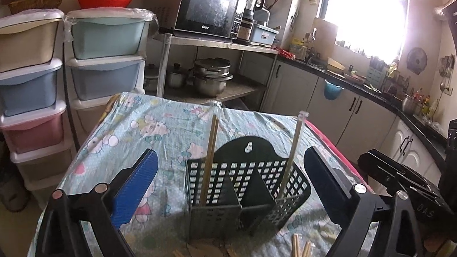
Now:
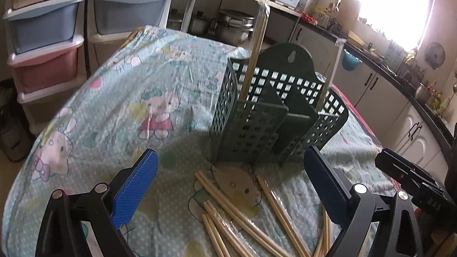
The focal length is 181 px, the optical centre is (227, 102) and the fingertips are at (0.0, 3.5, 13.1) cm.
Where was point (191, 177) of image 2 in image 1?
[170, 255]
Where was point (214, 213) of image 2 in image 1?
out of view
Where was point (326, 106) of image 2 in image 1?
[288, 186]
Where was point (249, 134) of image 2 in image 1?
[213, 223]
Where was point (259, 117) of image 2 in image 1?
[217, 214]
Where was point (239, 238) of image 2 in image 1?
out of view
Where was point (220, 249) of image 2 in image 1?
out of view
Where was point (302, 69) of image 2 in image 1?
[262, 153]
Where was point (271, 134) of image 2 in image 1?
[233, 220]
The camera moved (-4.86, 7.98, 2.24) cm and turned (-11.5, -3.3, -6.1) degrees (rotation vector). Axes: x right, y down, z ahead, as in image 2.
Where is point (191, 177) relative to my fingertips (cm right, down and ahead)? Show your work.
Match in image 1: (170, 255)
Lens distortion: too large to triangulate
Depth ≈ 20.2 cm
Right of the camera ≈ -4.4 cm
Down from the camera ≈ 9.1 cm
Offset = (right, down, depth) − fingertips = (-4.4, 9.1, 20.2) − (0.0, 3.5, 13.1) = (-4.4, 5.6, 7.1) cm
Between the fingers? no
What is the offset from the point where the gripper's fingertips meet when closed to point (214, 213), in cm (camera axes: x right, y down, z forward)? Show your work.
Match in image 1: out of view, so can't triangulate
Depth ≈ 17.2 cm
Right of the camera ≈ -1.4 cm
Down from the camera ≈ 12.2 cm
Offset = (right, down, depth) − fingertips = (-1.4, 12.2, 17.2) − (0.0, 3.5, 13.1) = (-1.4, 8.7, 4.1) cm
Between the fingers? no
